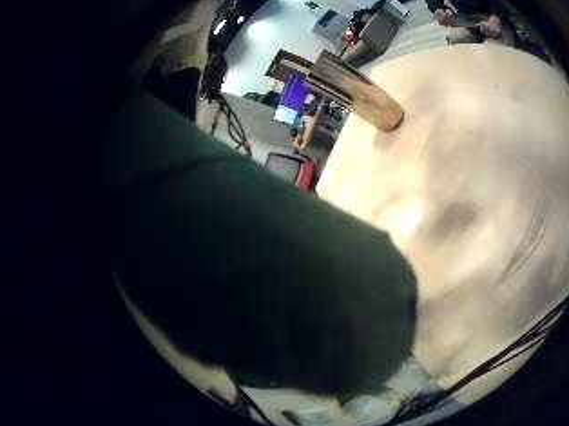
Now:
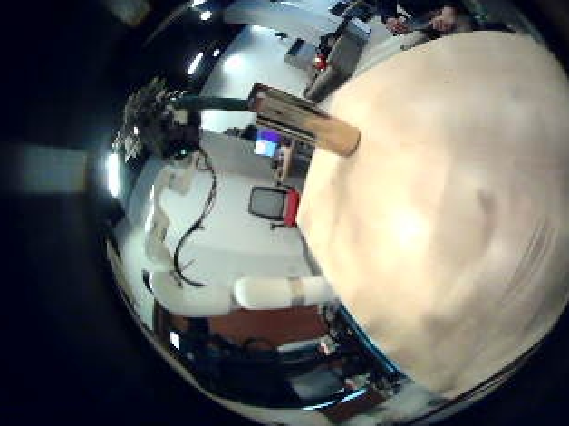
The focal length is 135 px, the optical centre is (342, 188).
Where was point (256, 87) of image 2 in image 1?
[281, 54]
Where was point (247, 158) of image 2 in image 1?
[265, 123]
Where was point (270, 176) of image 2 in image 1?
[288, 144]
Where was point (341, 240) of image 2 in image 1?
[368, 211]
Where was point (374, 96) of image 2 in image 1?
[420, 79]
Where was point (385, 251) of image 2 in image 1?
[416, 225]
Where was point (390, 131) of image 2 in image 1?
[435, 115]
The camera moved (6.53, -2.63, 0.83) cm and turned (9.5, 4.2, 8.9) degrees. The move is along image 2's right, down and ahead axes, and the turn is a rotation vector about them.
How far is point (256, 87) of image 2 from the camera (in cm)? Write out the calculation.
Same point in image 1: (281, 54)
Lens distortion: too large to triangulate
Estimated depth ≈ 279.2 cm
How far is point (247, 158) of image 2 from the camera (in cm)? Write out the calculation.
Same point in image 1: (265, 123)
Lens distortion: too large to triangulate
Estimated depth ≈ 198.3 cm
